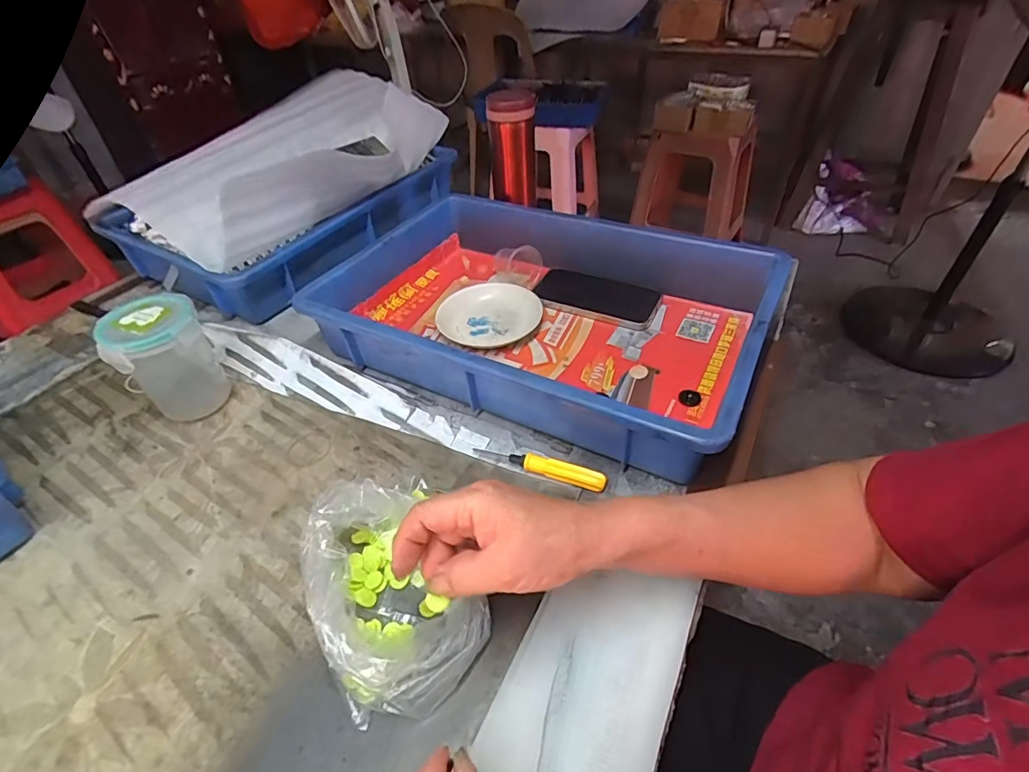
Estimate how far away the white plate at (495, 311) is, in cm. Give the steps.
Opposite edges: (435, 315), (542, 315)
Actual size parallel to the image plane ~ 12.8 cm
Size in the image = 542 - 435 = 107 px
Focal length ~ 500 px
Depth = focal length * actual size / size in the image = 500 * 12.8 / 107 = 59.8 cm
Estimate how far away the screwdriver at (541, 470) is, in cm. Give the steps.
Opposite edges: (475, 447), (606, 487)
Actual size parallel to the image plane ~ 11.7 cm
Size in the image = sqrt((606 - 475)**2 + (487 - 447)**2) = 137 px
Depth = focal length * actual size / size in the image = 500 * 11.7 / 137 = 42.7 cm
